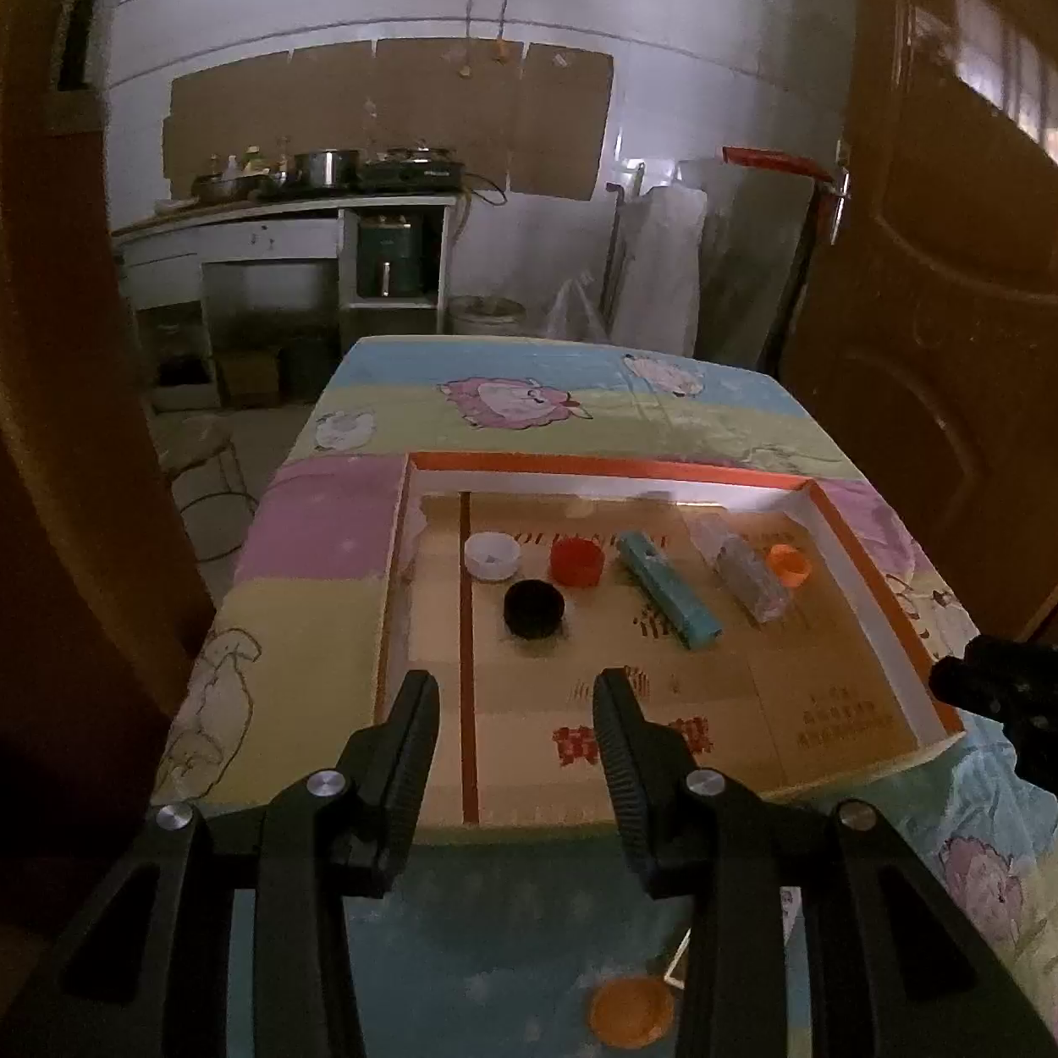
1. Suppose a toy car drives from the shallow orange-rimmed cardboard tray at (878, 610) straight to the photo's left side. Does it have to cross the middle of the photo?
Yes
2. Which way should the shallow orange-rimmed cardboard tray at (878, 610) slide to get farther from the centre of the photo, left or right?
Right
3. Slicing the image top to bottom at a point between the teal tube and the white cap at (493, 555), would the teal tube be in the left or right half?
Right
